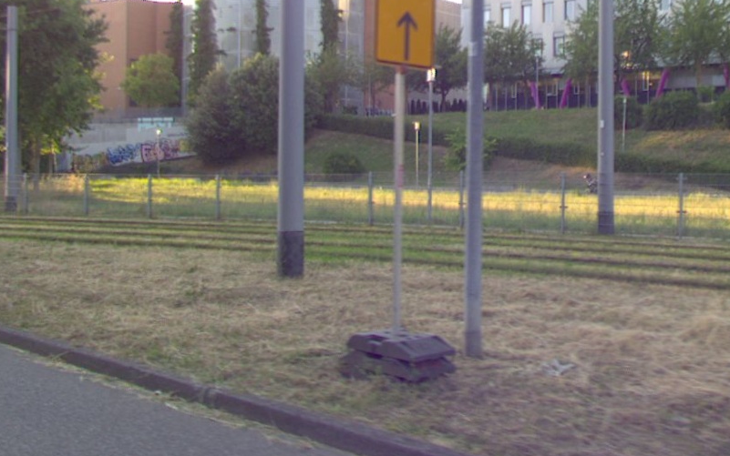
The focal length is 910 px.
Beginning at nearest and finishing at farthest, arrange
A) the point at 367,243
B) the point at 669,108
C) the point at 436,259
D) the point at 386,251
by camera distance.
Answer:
the point at 436,259, the point at 386,251, the point at 367,243, the point at 669,108

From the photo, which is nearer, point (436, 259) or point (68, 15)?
point (436, 259)

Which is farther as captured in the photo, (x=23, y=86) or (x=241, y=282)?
(x=23, y=86)

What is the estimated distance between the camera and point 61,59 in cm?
3561

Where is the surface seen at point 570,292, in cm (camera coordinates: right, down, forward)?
(211, 64, 917)

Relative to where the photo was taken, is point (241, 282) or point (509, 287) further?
point (241, 282)

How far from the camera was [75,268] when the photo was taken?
1312cm

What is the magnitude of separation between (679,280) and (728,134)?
172 ft

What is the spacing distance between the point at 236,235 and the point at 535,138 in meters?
52.2

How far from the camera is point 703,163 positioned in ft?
183

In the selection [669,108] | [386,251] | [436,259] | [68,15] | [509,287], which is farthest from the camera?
[669,108]

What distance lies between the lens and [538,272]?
1149 cm

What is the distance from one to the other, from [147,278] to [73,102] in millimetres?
25211

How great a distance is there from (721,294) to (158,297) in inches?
239

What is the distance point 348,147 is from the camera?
79.7 m

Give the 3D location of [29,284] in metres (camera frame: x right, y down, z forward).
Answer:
(-4.03, 0.64, 11.68)

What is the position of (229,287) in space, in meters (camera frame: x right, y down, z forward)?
(-1.57, 0.67, 11.12)

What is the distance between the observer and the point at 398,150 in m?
74.7

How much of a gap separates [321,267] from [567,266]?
3369mm

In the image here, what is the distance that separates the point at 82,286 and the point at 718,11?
6535 cm

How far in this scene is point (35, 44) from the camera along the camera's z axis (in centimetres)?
3531

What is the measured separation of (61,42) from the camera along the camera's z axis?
119ft

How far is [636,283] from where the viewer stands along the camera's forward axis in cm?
1009
